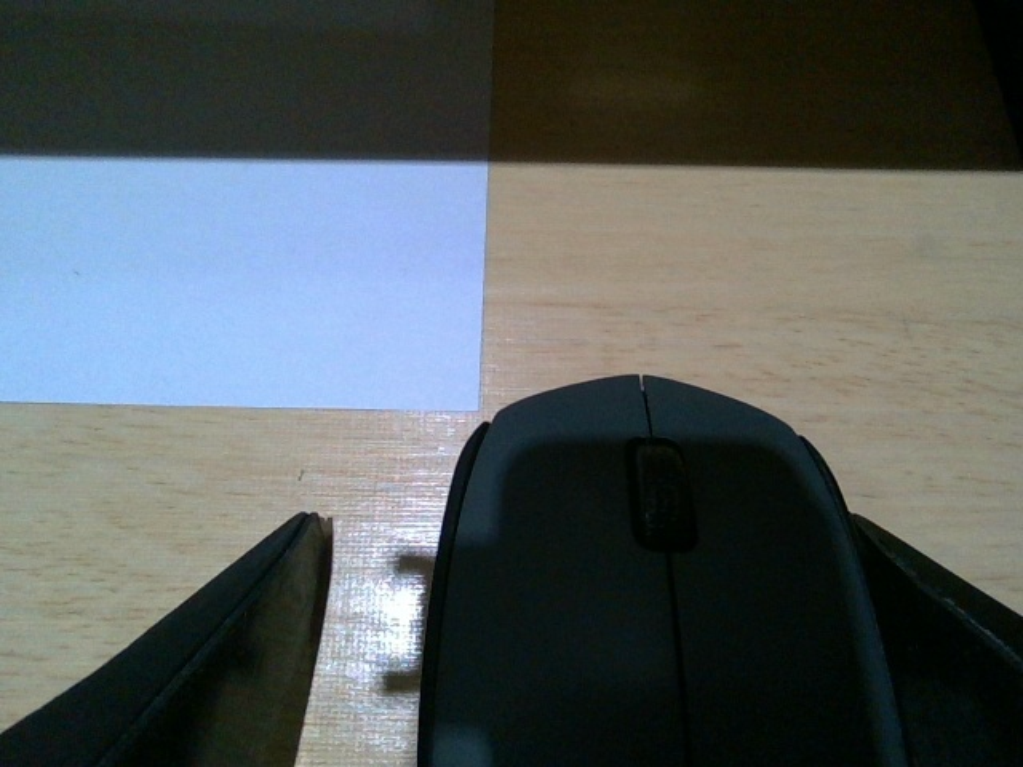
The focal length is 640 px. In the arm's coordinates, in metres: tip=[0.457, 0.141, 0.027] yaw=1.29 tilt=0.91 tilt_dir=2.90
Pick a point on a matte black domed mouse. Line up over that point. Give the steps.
Matte black domed mouse: pixel (654, 623)
Going straight down, the gripper lands at: (562, 533)
Gap right in the image ≈ 0.011 m
Gap up in the image ≈ -0.014 m
Image right, in the arm's axes = (cos(yaw), sin(yaw)) = (cos(1.29), sin(1.29)) = (0.277, 0.961)
Image up, in the arm's axes = (-sin(yaw), cos(yaw)) = (-0.961, 0.277)
Move = gap right · image right + gap up · image up = 0.011 · (0.277, 0.961) + (-0.014) · (-0.961, 0.277) = (0.017, 0.007) m
Goal = tip + move = (0.457, 0.141) + (0.017, 0.007) = (0.474, 0.148) m
Distance to move = √(0.017² + 0.007²) = 0.018 m
Lined up before the move (within 0.02 m)? 0.018 < 0.02, so yes
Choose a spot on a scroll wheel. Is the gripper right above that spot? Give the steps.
Scroll wheel: pixel (660, 496)
Going straight down, the gripper lands at: (562, 533)
Gap right in the image ≈ 0.014 m
Gap up in the image ≈ 0.003 m
Image right, in the arm's axes = (cos(yaw), sin(yaw)) = (cos(1.29), sin(1.29)) = (0.277, 0.961)
Image up, in the arm's axes = (-sin(yaw), cos(yaw)) = (-0.961, 0.277)
Move = gap right · image right + gap up · image up = 0.014 · (0.277, 0.961) + 0.003 · (-0.961, 0.277) = (0.001, 0.014) m
Goal = tip + move = (0.457, 0.141) + (0.001, 0.014) = (0.458, 0.155) m
Distance to move = √(0.001² + 0.014²) = 0.014 m
Lined up (within 0.02 m)? 0.014 < 0.02, so yes
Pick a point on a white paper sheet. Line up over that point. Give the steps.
White paper sheet: pixel (240, 282)
Going straight down, the gripper lands at: (562, 533)
Gap right in the image ≈ -0.062 m
Gap up in the image ≈ 0.049 m
Image right, in the arm's axes = (cos(yaw), sin(yaw)) = (cos(1.29), sin(1.29)) = (0.277, 0.961)
Image up, in the arm's axes = (-sin(yaw), cos(yaw)) = (-0.961, 0.277)
Move = gap right · image right + gap up · image up = -0.062 · (0.277, 0.961) + 0.049 · (-0.961, 0.277) = (-0.064, -0.046) m
Goal = tip + move = (0.457, 0.141) + (-0.064, -0.046) = (0.393, 0.095) m
Distance to move = √((-0.064)² + (-0.046)²) = 0.079 m
Lined up before the move (within 0.02 m)? 0.079 ≥ 0.02, so no
